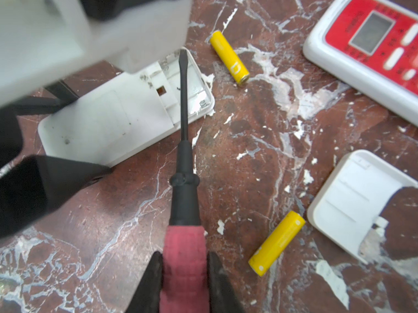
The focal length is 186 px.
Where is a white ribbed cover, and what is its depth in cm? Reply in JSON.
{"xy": [353, 199], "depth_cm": 12.0}
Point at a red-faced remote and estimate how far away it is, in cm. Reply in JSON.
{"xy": [393, 53], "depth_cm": 11.7}
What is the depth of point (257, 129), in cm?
13.8
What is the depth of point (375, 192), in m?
0.120
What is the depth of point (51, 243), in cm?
14.5
